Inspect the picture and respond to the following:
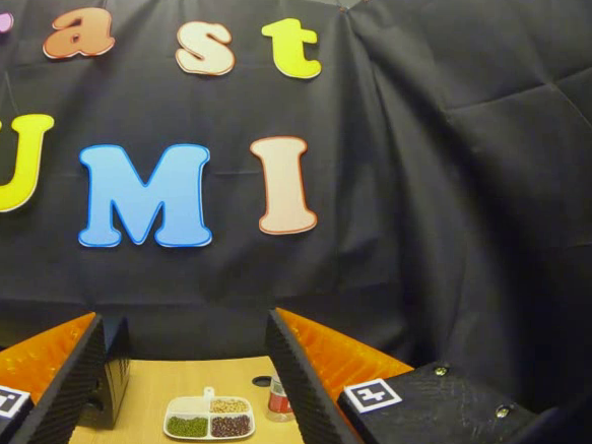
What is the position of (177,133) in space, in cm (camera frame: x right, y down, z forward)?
(-29.4, -25.4, 75.5)

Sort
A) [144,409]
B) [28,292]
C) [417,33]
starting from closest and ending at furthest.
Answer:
[144,409]
[28,292]
[417,33]

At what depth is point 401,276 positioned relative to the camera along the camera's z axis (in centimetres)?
95.2

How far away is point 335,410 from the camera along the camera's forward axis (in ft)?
0.267

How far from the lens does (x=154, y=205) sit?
0.729 metres

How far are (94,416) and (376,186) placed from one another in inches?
36.25

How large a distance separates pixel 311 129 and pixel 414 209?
393mm

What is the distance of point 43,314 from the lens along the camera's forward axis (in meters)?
0.619

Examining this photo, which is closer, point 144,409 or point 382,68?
point 144,409

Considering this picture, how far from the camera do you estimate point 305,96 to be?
2.962ft

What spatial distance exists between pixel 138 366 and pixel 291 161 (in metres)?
0.708

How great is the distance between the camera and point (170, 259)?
744 millimetres

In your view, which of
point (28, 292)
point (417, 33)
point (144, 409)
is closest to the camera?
point (144, 409)

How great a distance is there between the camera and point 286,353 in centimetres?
12.7

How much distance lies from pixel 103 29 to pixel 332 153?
31.54 inches

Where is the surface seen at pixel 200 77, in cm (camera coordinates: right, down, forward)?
(-24.1, -44.9, 78.5)

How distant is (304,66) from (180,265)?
75.9cm

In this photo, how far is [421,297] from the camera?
876 mm

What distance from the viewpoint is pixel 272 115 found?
85.6 centimetres

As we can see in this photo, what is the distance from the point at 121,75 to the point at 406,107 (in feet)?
2.776

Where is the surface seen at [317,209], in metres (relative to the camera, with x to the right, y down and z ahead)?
(0.059, -0.035, 0.883)

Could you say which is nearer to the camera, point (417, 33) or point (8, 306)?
point (8, 306)

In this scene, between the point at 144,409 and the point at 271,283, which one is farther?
the point at 271,283
